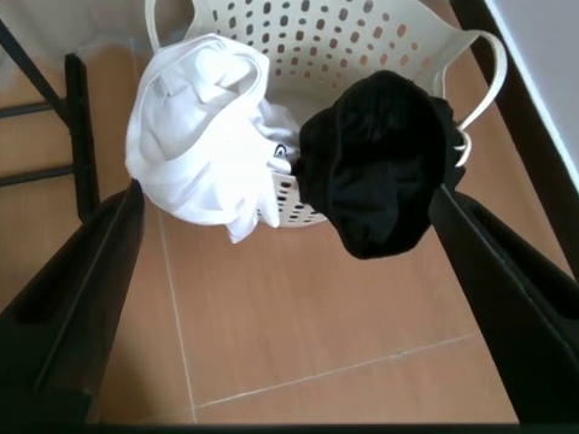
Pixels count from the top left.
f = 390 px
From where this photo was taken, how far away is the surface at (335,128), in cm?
approximately 46.0 centimeters

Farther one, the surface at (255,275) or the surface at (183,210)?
the surface at (255,275)

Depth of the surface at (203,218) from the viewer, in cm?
approximately 52.3 centimeters

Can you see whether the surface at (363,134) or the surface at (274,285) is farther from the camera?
the surface at (274,285)

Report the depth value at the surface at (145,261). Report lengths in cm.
approximately 75.9 centimeters

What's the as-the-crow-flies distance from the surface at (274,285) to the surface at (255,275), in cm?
approximately 4.3 centimeters

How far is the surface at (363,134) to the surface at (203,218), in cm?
approximately 24.6 centimeters

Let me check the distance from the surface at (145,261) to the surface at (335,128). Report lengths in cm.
approximately 49.2 centimeters

